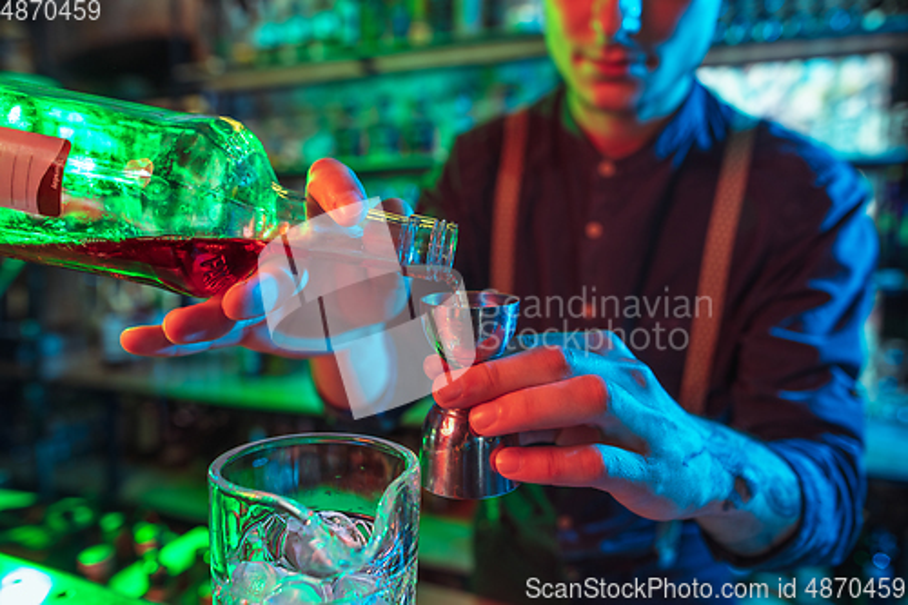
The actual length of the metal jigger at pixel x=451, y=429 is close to nine centimetres.
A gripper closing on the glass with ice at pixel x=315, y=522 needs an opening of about eight centimetres.
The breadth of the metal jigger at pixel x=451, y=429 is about four centimetres.
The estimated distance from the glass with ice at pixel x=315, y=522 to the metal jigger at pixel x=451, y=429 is nine centimetres.
